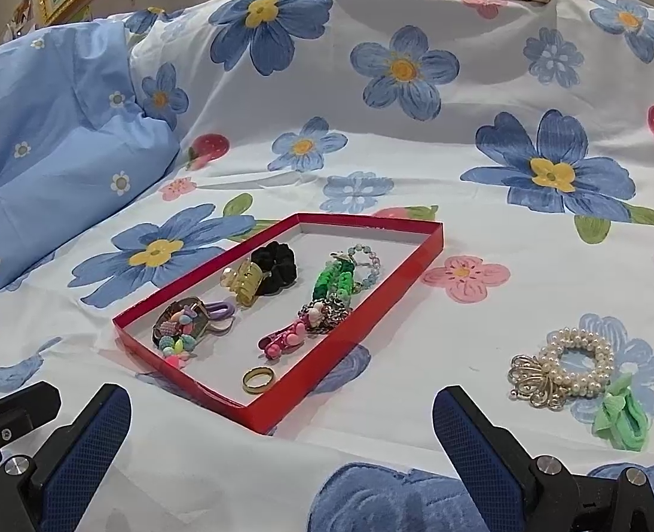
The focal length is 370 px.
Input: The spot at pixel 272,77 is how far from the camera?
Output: 62.9 cm.
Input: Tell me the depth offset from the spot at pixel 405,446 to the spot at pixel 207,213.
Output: 39.6 cm.
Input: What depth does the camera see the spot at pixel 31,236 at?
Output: 50.7 cm.
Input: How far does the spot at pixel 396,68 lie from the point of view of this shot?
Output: 55.1 cm.
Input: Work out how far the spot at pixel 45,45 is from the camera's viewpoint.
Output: 61.8 cm.
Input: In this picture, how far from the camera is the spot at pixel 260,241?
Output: 45.5 cm.
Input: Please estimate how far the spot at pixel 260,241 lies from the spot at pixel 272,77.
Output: 37.1 cm.
